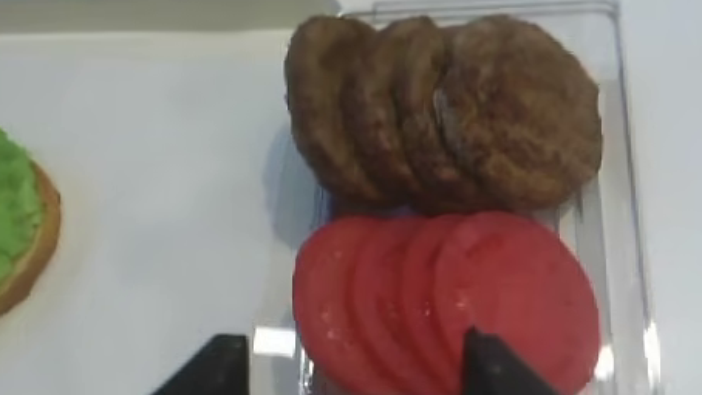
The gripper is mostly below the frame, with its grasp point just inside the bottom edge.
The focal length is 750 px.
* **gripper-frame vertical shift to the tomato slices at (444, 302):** 6.6 cm down
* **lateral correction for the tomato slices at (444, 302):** 3.7 cm to the right
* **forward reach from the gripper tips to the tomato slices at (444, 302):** 16.2 cm
